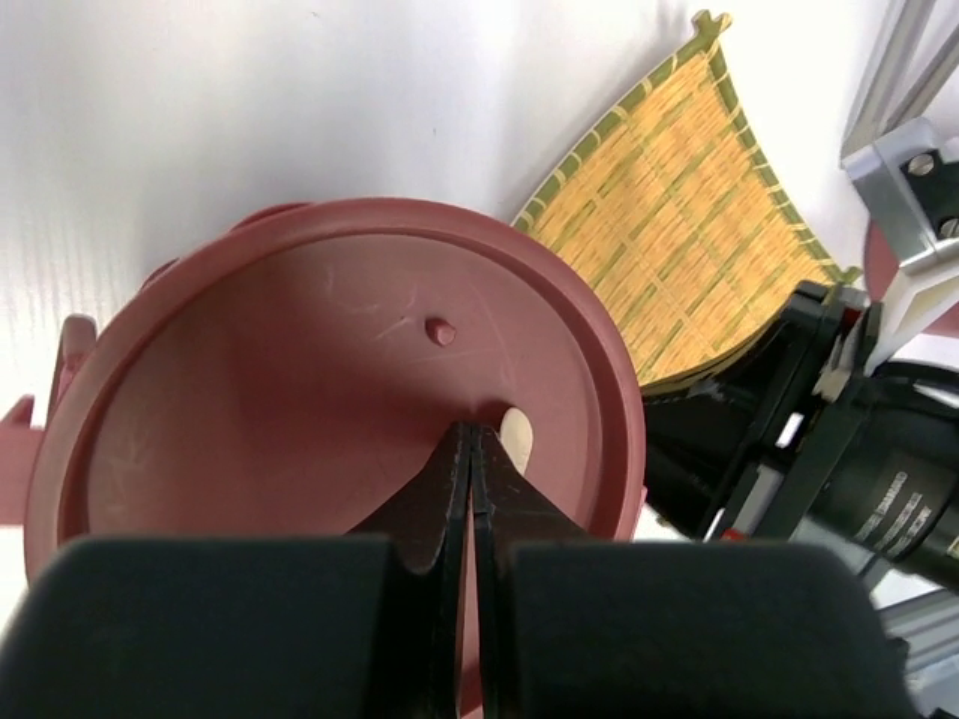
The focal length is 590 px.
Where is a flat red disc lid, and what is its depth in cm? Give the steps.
Position in the image: (301, 421)
Endpoints: (62, 399), (630, 359)
Size in pixels = sqrt((630 - 62)**2 + (399 - 359)**2) = 569 px
True size ~ 12.4 cm
Depth = focal length * true size / size in pixels = 590 * 12.4 / 569 = 12.9 cm
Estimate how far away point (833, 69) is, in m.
0.38
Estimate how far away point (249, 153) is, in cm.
25.6
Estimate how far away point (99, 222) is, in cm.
23.9
